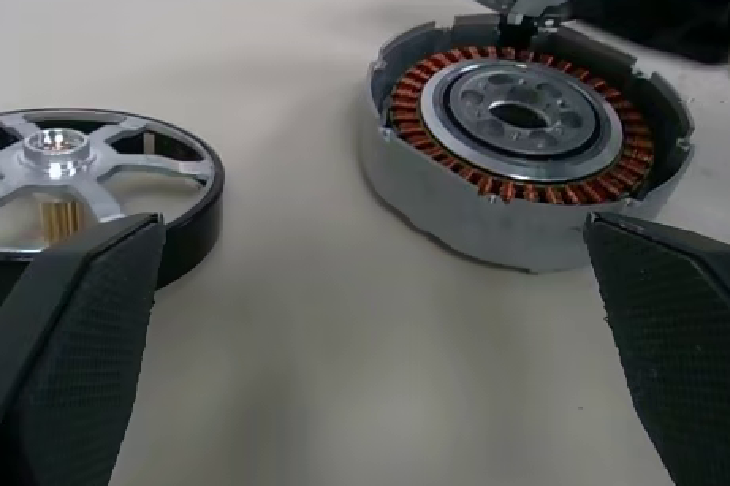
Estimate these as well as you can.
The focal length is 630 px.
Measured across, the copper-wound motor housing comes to nine centimetres.
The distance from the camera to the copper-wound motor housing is seventeen centimetres.
